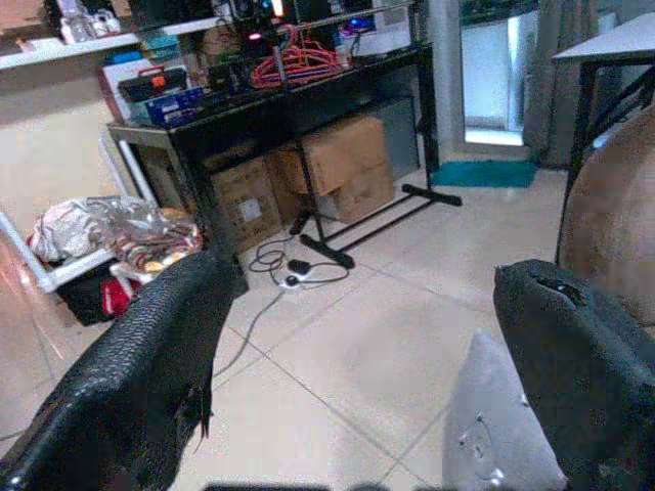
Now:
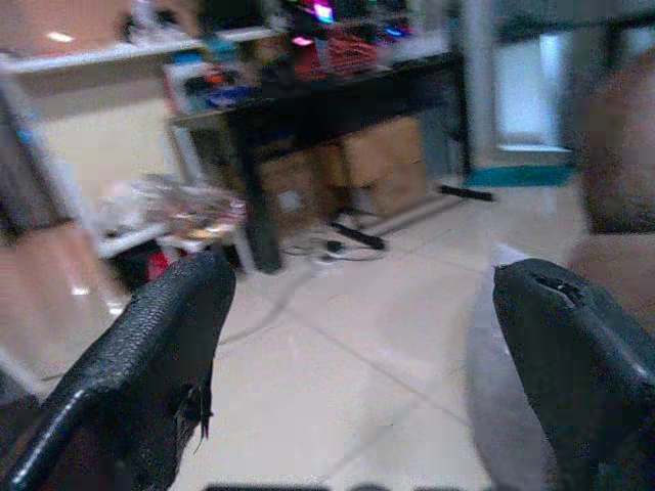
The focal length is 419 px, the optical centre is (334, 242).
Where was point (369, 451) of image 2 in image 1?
out of view
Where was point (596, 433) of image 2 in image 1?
on the gripper
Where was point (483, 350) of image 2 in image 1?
[462, 459]
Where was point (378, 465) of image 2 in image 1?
out of view
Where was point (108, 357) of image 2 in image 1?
on the gripper
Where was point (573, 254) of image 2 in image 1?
hidden
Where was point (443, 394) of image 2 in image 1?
[418, 454]
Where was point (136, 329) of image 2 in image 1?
on the gripper
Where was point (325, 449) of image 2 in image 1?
out of view
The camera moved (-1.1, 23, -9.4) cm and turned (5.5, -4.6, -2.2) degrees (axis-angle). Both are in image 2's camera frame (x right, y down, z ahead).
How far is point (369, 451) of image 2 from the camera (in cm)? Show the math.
In image 1: out of view, so can't triangulate
Depth by eye ≈ 89.2 cm
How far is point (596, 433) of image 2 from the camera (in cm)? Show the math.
In image 1: it moves with the camera, so can't triangulate
Depth by eye ≈ 6.8 cm
